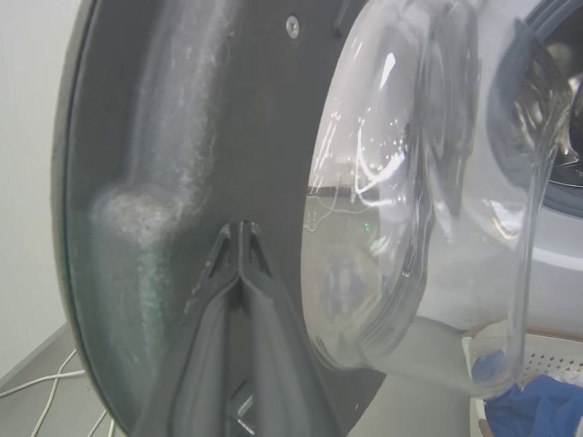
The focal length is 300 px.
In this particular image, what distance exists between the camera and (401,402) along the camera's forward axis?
57.4 cm

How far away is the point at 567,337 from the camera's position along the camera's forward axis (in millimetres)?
491

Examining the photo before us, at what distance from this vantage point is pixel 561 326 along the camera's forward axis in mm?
548

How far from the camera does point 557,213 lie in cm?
47.3

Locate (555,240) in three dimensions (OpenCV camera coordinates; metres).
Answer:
(0.403, 0.033, 0.491)

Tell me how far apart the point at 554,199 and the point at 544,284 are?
14.5 centimetres

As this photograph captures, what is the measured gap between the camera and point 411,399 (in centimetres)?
57.6

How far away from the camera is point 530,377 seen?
0.531m

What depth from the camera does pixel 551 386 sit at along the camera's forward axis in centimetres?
49.3

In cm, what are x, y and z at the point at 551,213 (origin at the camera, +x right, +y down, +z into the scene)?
(38.6, -0.8, 47.6)

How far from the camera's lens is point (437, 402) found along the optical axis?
1.851ft

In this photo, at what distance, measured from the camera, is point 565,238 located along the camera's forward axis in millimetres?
486

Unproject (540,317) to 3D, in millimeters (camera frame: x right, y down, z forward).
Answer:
(428, 170, 552)
